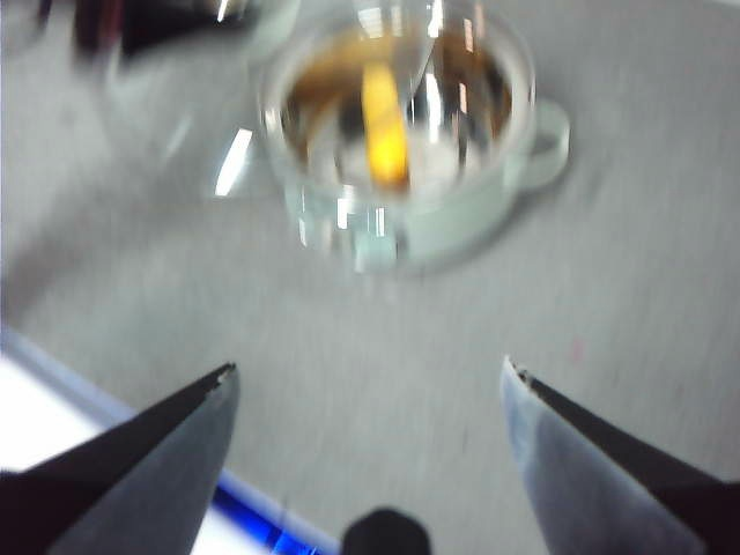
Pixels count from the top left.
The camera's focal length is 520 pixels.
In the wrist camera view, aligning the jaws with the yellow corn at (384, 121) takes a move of 6 mm to the right and 29 mm up.
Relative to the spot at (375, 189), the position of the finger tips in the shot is lower.
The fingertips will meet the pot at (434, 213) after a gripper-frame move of 45 mm to the right, 32 mm down and 291 mm forward.
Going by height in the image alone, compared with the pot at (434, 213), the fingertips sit lower.
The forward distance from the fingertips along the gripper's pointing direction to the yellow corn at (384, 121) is 403 mm.
